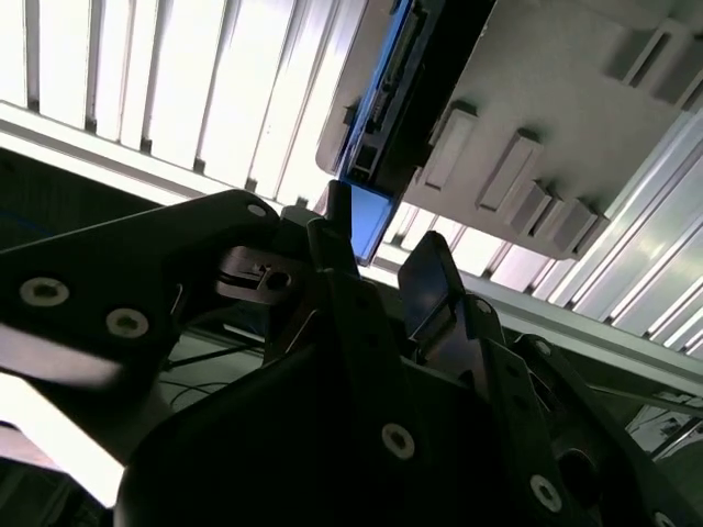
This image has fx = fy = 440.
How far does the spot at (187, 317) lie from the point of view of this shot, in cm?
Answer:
roughly 9.6 cm
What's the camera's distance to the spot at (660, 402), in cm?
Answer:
roughly 143.5 cm
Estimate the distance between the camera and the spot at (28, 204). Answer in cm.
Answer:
roughly 128.7 cm
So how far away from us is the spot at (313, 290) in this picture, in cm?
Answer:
roughly 9.6 cm
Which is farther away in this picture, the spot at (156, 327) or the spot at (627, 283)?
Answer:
the spot at (627, 283)
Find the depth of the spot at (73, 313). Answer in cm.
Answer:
roughly 6.4 cm
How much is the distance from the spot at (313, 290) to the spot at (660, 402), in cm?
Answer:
roughly 176.0 cm
